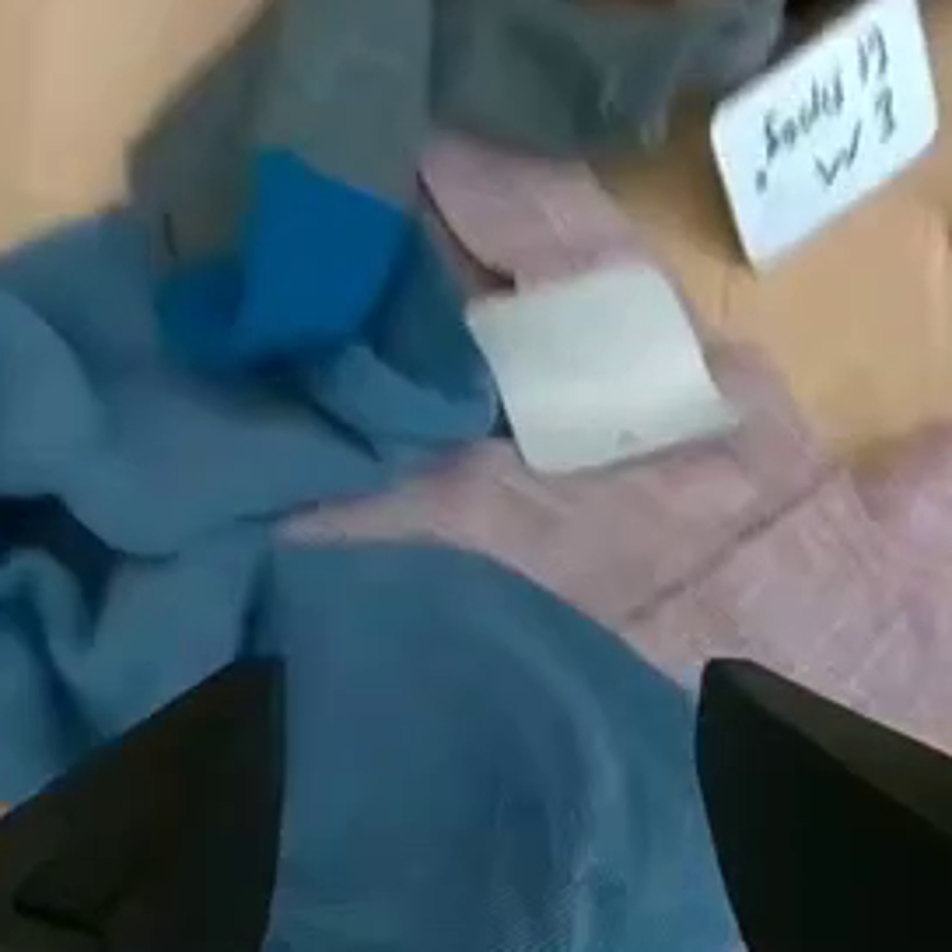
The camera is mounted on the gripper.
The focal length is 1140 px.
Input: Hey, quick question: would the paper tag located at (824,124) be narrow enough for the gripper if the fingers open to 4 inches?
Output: yep
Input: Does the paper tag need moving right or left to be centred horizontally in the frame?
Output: left
